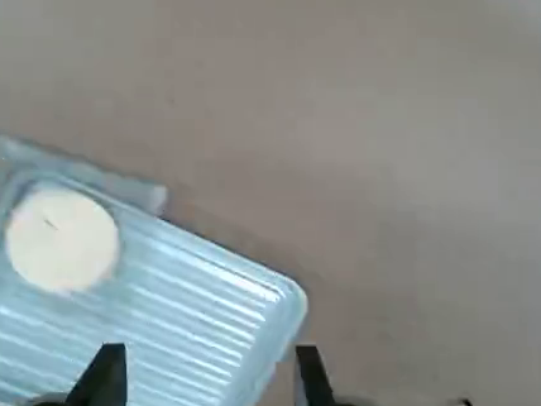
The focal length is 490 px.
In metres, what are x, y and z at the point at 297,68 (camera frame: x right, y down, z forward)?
(0.021, -0.106, 0.390)

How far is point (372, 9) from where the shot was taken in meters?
0.391

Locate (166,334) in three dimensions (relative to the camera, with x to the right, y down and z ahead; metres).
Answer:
(-0.090, 0.113, 0.414)

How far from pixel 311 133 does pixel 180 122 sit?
10.7 centimetres

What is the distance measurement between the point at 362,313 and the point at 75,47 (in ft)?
1.077

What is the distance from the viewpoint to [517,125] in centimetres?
44.3

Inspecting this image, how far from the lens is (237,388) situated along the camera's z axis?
1.440ft

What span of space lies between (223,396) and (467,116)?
325 mm

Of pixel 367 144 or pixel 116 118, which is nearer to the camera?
pixel 116 118

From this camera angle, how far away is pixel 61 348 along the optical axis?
39.7 cm

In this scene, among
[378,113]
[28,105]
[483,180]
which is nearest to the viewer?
[28,105]

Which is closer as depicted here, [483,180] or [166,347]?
[166,347]

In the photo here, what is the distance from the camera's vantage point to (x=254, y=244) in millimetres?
416

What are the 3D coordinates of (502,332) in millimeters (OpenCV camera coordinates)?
(226, 126, 492)

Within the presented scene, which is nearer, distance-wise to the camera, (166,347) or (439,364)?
(166,347)

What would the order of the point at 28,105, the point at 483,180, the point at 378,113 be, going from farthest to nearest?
the point at 483,180
the point at 378,113
the point at 28,105

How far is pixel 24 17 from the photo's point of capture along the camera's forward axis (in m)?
0.339

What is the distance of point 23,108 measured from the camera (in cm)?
35.2

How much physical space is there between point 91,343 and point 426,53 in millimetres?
367

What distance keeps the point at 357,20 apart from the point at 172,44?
0.146 meters

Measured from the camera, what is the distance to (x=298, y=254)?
427 mm

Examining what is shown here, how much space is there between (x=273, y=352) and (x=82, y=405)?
337 mm

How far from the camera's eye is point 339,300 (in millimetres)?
445
